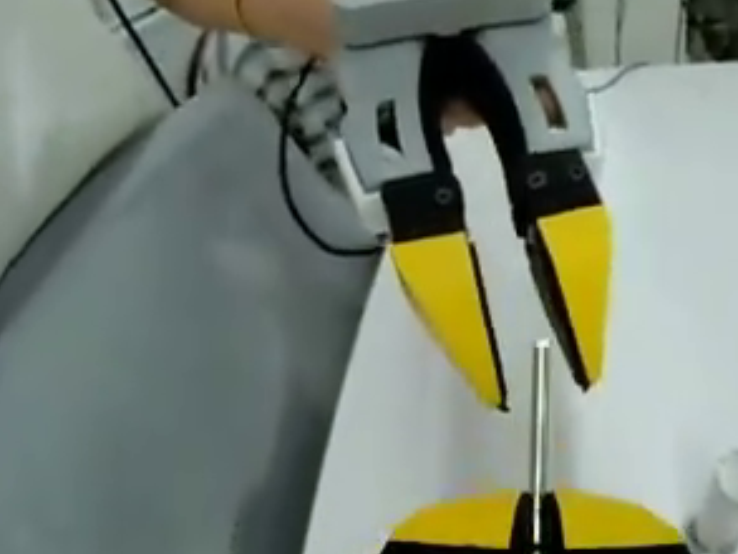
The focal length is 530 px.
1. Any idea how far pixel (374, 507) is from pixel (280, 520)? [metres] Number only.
0.097
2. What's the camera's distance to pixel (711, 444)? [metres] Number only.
0.195
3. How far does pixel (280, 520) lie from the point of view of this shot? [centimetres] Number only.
30.2
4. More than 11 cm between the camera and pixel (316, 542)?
yes
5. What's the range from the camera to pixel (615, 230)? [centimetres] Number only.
32.0
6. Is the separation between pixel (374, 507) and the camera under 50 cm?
yes
